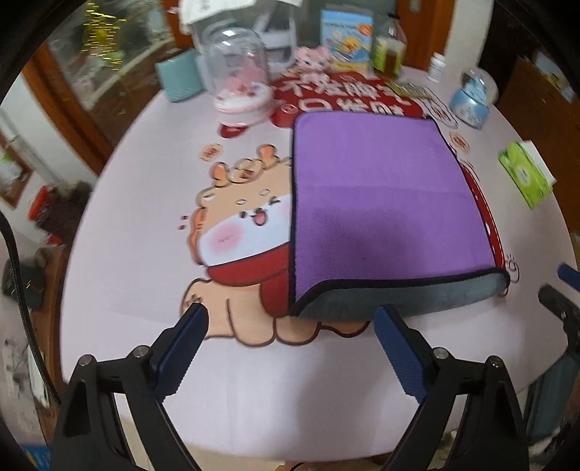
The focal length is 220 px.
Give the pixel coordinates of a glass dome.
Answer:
[239, 76]

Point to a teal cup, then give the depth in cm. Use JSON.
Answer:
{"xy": [179, 78], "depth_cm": 35.7}

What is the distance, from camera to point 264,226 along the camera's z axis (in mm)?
260

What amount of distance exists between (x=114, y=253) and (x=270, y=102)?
35.5 cm

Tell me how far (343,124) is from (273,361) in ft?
1.169

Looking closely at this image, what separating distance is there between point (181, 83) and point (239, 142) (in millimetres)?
274

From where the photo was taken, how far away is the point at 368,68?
420 mm

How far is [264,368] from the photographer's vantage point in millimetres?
197

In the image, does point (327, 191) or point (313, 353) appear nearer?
point (313, 353)

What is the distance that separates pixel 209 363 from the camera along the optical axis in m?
0.201

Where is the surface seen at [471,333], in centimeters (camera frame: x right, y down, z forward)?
(22.2, 10.7, 18.7)

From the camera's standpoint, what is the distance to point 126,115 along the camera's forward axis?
969mm

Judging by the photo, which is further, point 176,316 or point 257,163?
point 257,163

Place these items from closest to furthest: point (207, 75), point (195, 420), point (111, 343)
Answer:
1. point (195, 420)
2. point (111, 343)
3. point (207, 75)

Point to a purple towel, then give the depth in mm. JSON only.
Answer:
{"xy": [377, 203], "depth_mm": 260}

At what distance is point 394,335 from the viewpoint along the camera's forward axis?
87mm

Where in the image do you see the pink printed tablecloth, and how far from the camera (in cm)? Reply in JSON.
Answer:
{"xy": [138, 203], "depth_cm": 29.4}

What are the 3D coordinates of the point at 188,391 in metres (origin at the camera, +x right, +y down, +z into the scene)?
(-0.110, 0.159, 0.188)

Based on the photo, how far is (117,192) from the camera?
1.022 feet

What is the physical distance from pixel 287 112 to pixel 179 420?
1.607 ft

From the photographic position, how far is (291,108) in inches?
14.09
